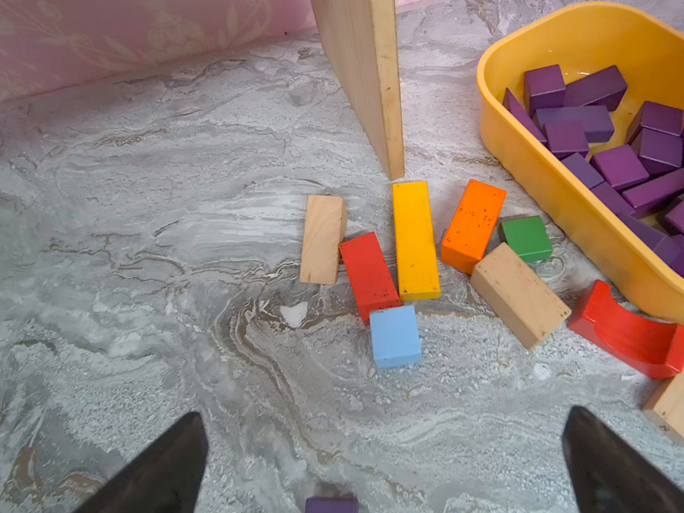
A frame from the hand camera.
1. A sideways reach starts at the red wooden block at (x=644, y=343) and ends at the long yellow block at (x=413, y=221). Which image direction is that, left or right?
Left
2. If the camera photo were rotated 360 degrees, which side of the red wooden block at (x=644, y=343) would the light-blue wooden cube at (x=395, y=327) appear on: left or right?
Left
